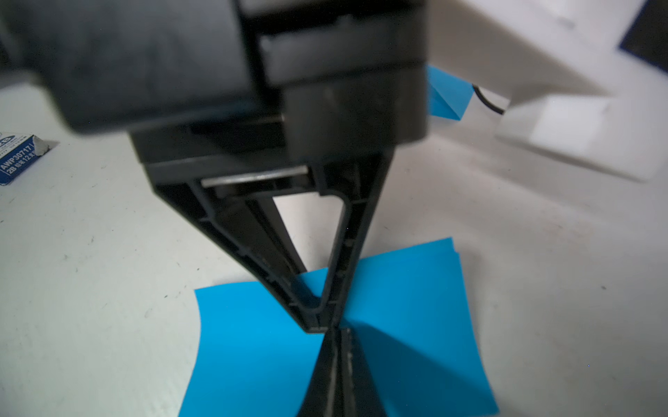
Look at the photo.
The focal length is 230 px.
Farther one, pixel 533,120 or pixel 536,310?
Pixel 536,310.
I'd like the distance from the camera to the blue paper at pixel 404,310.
~10.3 cm.
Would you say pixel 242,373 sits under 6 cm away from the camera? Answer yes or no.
No.
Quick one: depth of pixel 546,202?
~12.1 cm.
